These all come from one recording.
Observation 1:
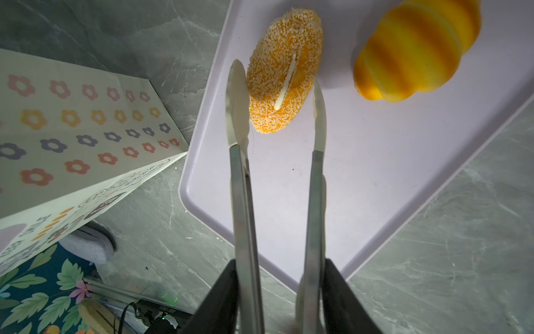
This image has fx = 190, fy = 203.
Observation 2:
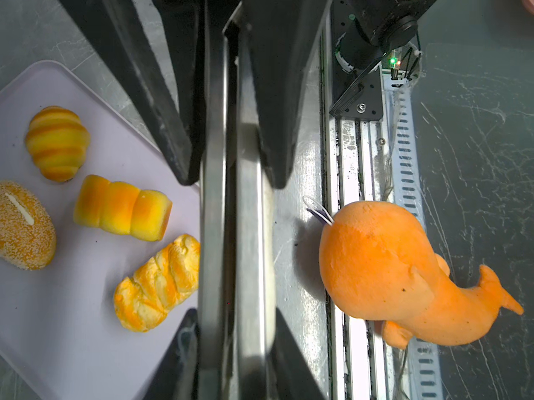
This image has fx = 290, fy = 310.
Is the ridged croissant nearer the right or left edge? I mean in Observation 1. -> right
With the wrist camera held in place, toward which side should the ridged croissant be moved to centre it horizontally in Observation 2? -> right
